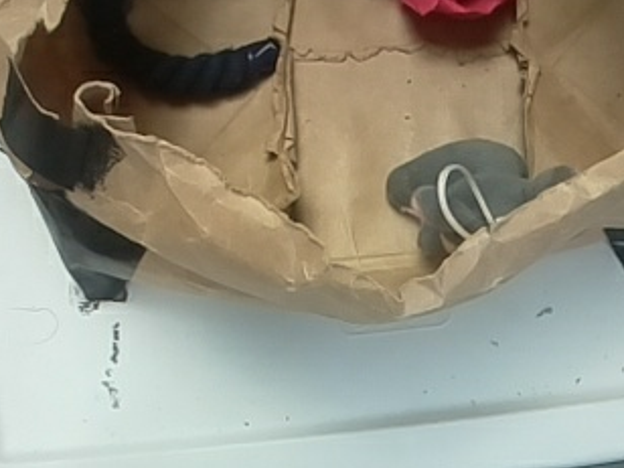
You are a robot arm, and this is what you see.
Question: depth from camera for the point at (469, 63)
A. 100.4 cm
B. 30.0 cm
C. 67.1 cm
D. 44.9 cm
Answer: B.

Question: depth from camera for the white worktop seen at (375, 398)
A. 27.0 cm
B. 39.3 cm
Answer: A.

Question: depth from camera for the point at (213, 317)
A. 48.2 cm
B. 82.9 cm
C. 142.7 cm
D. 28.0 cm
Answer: D.

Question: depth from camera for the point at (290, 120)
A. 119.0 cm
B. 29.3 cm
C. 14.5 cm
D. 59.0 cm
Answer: B.

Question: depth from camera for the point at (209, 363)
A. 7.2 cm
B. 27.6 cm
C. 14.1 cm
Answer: B.

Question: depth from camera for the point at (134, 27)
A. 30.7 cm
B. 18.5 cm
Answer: A.

